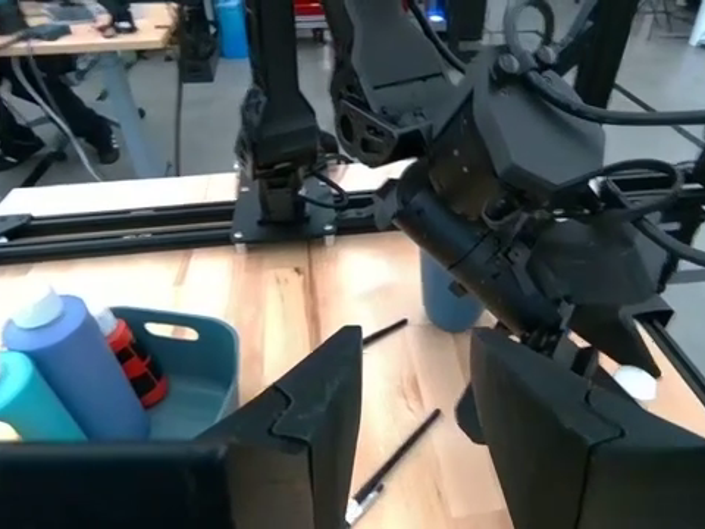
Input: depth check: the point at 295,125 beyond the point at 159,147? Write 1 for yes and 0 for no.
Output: 0
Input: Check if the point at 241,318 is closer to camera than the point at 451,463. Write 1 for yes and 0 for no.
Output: 0
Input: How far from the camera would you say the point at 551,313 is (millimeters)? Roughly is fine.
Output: 270 mm
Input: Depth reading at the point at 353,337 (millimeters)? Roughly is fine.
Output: 98 mm
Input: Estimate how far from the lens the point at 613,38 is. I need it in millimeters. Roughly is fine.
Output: 478 mm
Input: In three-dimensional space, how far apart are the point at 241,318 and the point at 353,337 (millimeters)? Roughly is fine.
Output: 418 mm
